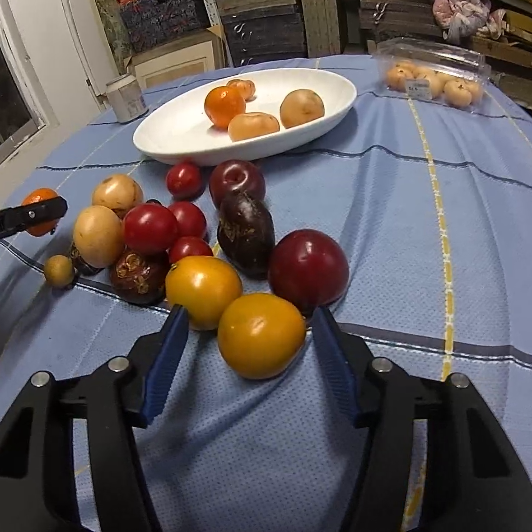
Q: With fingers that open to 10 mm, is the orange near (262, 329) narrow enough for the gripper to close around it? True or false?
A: False
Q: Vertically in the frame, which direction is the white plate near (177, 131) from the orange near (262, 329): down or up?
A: Up
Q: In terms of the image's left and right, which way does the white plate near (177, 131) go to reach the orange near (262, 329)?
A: Right
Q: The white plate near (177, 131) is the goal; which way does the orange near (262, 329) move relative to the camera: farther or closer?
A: Farther
